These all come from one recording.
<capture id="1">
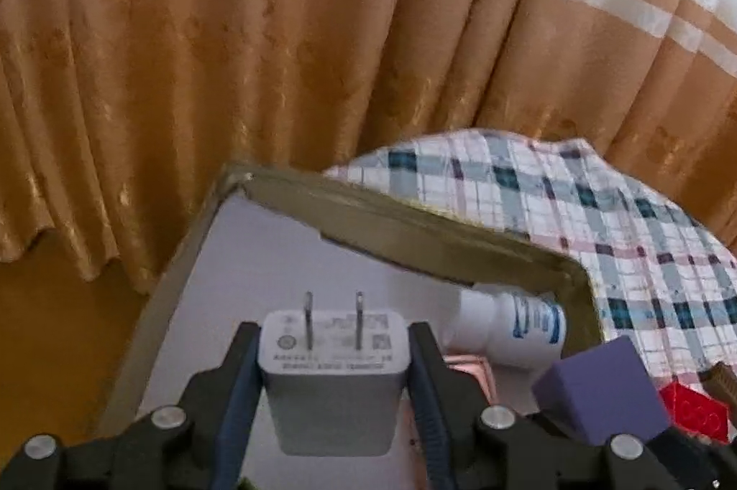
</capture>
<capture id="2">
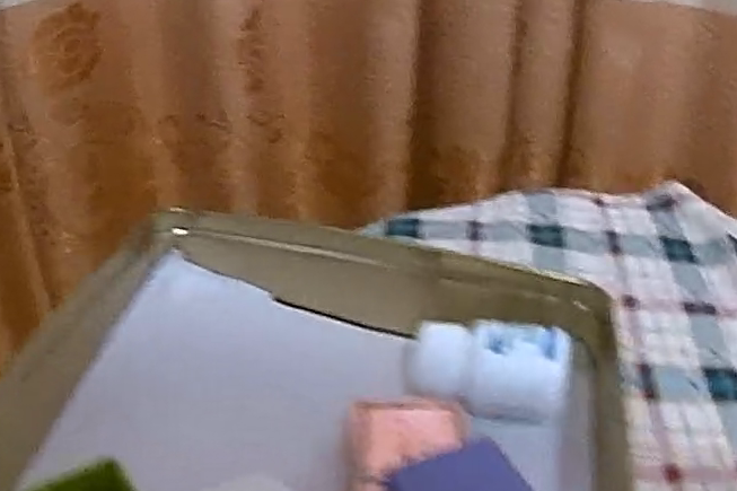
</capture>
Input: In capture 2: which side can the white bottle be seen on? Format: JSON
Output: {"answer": "right"}
